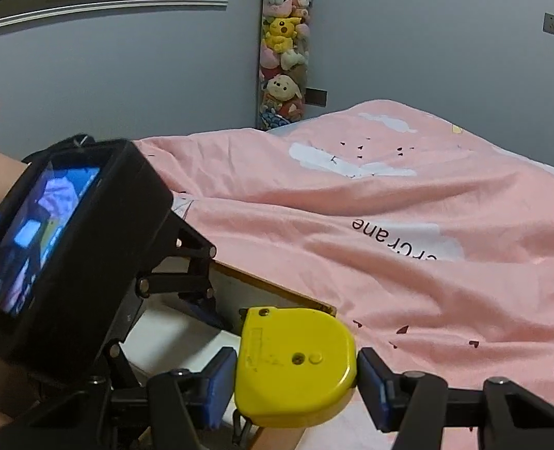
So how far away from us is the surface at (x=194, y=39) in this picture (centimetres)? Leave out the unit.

164.9

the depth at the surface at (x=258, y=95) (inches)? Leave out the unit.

85.2

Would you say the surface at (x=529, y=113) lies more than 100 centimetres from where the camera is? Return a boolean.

True

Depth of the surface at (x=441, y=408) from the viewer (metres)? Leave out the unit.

0.072

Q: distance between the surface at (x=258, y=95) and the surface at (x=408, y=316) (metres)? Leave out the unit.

2.001

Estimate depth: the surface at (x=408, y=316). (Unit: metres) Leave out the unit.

0.368

